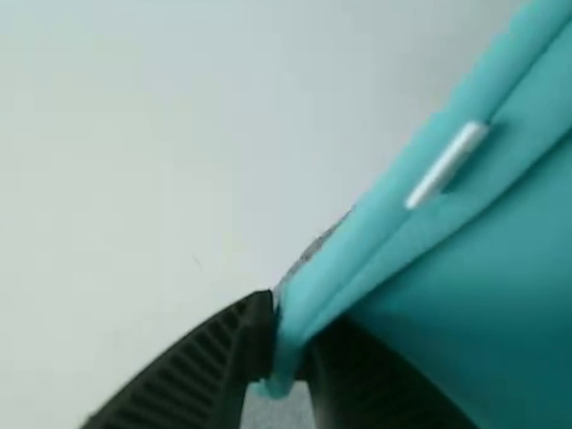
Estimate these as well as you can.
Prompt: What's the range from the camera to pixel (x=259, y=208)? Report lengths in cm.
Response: 35 centimetres.

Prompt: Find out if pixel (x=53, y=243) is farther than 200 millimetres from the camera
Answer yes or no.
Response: yes

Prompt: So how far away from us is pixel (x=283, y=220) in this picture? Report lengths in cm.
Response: It's roughly 35 centimetres from the lens.

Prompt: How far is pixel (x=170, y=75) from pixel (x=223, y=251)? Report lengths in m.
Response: About 0.11 metres, straight-line.

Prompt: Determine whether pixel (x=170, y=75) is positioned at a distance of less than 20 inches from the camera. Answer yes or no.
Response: yes

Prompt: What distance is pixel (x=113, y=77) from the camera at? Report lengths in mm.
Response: Looks like 302 millimetres.

